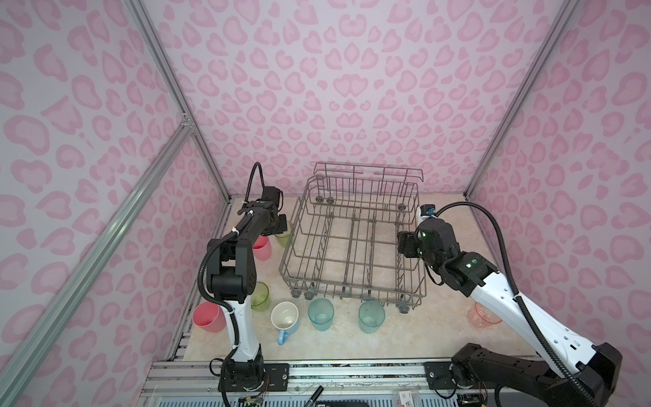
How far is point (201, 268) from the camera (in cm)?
47.4
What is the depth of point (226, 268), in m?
0.57
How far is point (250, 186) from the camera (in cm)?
81.5
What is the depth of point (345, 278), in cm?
91.2
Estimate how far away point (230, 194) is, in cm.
125.7
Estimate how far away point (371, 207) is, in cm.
113.7
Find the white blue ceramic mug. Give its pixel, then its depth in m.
(283, 312), 0.781 m
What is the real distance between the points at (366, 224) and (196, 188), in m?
0.71
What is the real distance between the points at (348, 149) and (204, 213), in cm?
67.8
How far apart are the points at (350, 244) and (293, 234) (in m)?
0.23
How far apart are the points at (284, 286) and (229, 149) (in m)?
0.63
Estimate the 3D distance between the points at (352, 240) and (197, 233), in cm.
63.1
